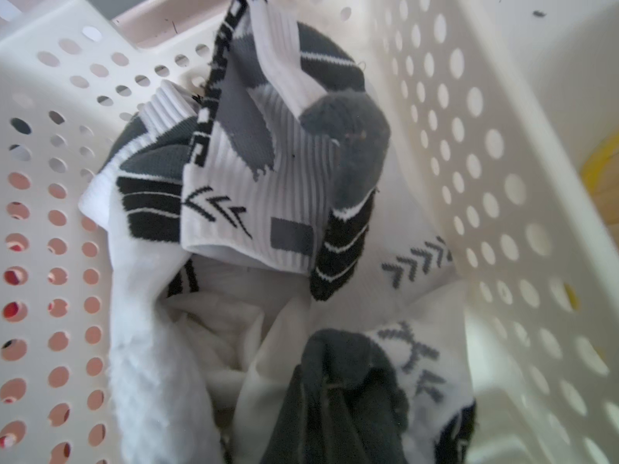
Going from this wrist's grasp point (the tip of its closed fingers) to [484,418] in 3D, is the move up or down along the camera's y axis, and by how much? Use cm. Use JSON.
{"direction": "down", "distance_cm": 3.3}

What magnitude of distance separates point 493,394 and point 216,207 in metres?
0.149

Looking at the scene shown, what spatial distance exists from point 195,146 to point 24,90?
12.1cm

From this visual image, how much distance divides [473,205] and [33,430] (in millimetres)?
200

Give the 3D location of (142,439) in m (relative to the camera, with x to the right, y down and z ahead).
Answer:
(-0.046, 0.053, 0.072)

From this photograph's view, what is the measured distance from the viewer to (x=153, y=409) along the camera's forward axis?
7.2cm

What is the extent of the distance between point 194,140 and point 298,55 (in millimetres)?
56

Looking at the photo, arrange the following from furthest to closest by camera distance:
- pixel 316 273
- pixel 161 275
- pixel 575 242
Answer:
1. pixel 316 273
2. pixel 161 275
3. pixel 575 242

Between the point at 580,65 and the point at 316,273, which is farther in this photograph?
the point at 580,65

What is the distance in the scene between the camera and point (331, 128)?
0.081 m

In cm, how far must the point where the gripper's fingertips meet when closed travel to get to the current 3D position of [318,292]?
3.0

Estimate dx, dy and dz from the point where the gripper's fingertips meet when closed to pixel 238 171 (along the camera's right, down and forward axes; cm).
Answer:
(-3.0, -7.3, 1.3)

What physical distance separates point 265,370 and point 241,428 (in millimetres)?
17

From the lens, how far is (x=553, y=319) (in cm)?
7.9

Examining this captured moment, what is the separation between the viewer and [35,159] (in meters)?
0.136

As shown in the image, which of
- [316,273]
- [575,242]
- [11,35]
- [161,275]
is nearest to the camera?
[575,242]

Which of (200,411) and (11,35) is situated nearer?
(200,411)

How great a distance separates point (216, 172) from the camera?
4.02 inches

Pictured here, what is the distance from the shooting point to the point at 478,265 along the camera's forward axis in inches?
4.55

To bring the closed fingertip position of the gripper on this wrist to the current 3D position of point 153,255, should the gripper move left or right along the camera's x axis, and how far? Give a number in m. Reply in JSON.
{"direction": "left", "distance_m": 0.056}

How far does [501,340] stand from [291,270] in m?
0.097

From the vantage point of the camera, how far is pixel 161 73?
0.164m

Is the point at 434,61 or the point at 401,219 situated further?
the point at 401,219

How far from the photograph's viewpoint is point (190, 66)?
0.165 meters

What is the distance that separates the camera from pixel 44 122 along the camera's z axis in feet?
0.476

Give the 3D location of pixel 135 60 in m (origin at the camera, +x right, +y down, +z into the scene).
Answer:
(-0.103, -0.095, 0.154)

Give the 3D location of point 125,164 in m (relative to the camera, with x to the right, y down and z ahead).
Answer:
(-0.088, -0.030, 0.124)
